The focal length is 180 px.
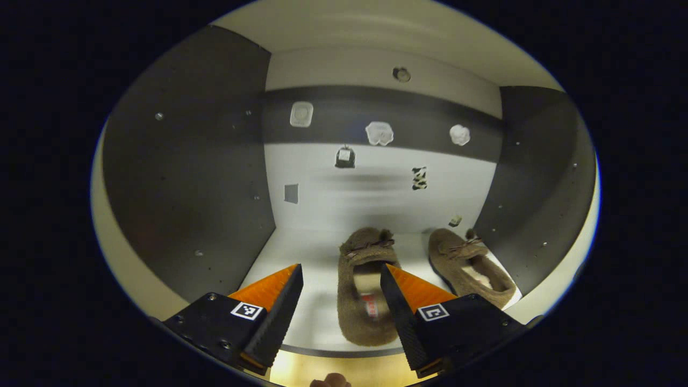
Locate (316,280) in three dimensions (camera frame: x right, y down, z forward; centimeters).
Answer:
(-4.1, 14.5, 23.0)

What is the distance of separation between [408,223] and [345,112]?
0.276 meters

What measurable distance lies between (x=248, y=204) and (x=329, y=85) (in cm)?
25.2

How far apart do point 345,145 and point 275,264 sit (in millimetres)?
254

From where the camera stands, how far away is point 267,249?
0.927ft

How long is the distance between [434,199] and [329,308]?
0.293m

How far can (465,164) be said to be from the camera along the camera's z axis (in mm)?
280

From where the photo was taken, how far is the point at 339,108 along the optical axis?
0.244m

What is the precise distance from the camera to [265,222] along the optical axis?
300 millimetres

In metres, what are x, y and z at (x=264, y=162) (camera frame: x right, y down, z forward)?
(-0.145, -0.070, 0.286)

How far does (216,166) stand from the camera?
15.8cm

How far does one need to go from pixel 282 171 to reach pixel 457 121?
34.4cm

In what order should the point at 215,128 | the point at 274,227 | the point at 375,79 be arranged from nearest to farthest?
the point at 215,128, the point at 375,79, the point at 274,227

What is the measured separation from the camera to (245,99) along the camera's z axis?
0.599 feet

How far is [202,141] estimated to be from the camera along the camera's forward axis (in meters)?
0.125

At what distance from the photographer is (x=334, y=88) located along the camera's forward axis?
22.6 cm

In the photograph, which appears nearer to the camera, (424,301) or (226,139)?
(424,301)

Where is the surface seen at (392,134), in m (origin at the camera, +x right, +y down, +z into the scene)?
(0.081, -0.118, 0.262)

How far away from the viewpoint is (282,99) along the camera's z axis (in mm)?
233

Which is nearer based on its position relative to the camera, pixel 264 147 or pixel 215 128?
pixel 215 128

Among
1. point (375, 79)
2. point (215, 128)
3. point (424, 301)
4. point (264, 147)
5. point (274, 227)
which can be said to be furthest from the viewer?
point (274, 227)

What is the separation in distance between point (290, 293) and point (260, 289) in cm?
2.2

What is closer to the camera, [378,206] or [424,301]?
[424,301]
